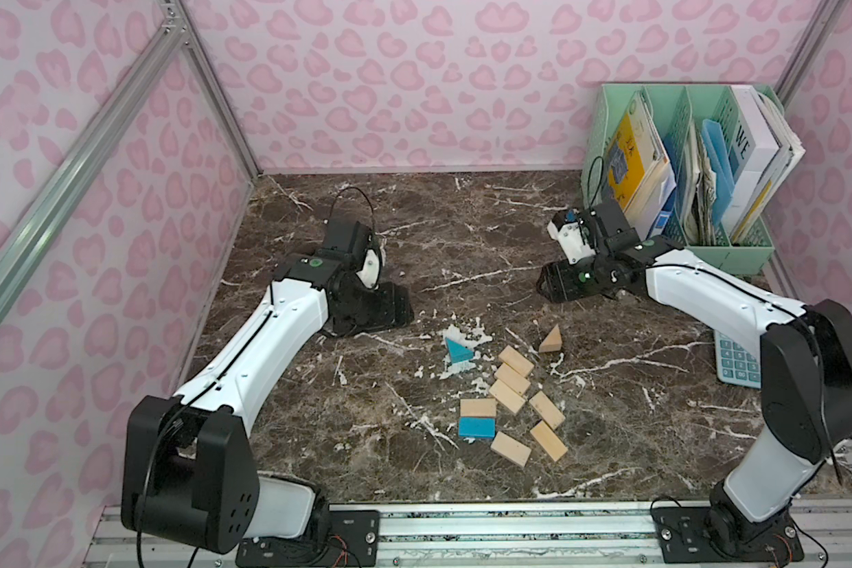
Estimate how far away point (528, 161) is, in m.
1.259
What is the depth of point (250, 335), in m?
0.509
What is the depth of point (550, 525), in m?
0.769
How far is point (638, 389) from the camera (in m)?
0.896
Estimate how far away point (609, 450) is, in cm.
83.0
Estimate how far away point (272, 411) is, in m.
0.878
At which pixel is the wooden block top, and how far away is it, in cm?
(510, 356), 92.2 cm
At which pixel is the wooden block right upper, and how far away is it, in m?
(539, 401), 0.873 m
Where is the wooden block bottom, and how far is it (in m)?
(508, 447), 0.828 m
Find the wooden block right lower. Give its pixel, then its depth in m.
(555, 448), 0.824 m
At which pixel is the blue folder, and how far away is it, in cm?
(716, 146), 92.2 cm
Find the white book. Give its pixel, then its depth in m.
(769, 150), 0.903 m
